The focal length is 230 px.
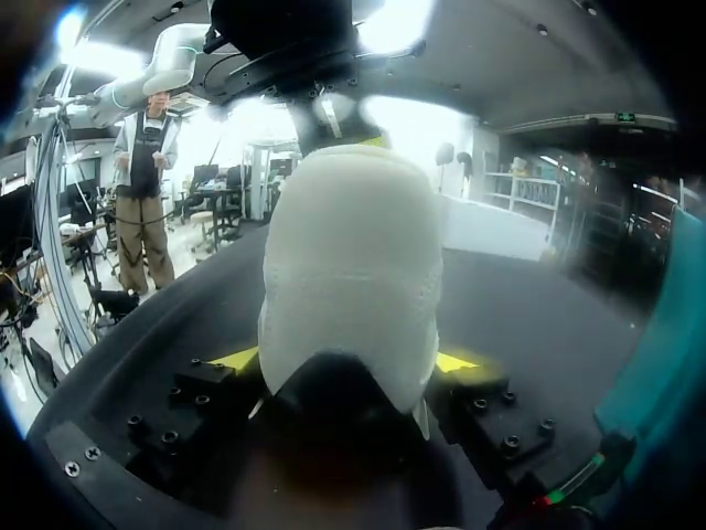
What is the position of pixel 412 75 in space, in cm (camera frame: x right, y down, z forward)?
(133.3, -384.4, 334.7)

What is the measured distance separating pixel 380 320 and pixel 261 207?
228.9cm

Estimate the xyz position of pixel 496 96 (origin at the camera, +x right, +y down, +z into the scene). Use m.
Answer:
(3.016, -3.402, 2.937)

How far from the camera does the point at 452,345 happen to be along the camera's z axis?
0.166 meters

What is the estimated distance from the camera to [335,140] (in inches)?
5.00

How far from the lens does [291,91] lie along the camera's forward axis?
0.356ft

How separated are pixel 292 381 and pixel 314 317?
22 millimetres

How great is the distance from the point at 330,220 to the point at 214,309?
0.172 metres

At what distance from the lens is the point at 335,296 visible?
64 mm

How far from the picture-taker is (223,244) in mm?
1840

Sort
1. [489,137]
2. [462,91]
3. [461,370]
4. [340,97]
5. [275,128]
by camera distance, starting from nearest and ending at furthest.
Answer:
[461,370] < [340,97] < [275,128] < [462,91] < [489,137]

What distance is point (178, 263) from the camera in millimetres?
2087

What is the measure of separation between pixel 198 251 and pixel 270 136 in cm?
169.2

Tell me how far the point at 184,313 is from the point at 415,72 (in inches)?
200.91

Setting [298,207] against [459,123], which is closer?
[298,207]

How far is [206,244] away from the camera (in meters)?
2.684

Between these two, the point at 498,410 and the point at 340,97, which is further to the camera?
the point at 340,97

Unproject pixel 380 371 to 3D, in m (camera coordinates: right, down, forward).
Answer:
(0.011, 0.032, 0.066)

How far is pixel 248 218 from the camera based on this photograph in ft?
6.614

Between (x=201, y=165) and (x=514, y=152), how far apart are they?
21.705 ft

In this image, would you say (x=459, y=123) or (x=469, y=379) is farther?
(x=459, y=123)

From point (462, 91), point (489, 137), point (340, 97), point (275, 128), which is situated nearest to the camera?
point (340, 97)

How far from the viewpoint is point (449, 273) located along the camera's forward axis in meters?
0.311
